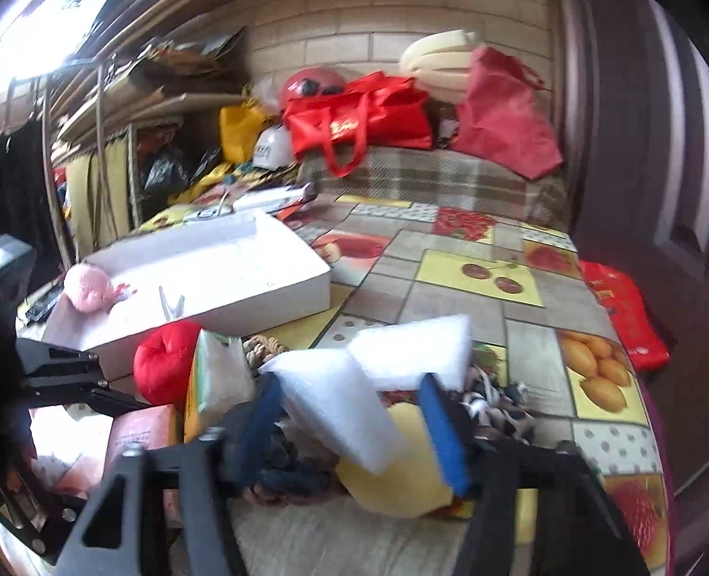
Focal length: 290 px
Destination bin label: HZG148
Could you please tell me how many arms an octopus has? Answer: An octopus has eight arms.
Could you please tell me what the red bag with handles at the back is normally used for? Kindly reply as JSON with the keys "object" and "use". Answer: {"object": "red bag with handles", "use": "carrying and storing belongings"}
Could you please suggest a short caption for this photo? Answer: Robot gripper at a cluttered table
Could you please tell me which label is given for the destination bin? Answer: The destination bin label is HZG148.
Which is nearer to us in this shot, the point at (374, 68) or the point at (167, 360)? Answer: The point at (167, 360).
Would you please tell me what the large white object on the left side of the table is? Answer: It is an open, shallow white box.
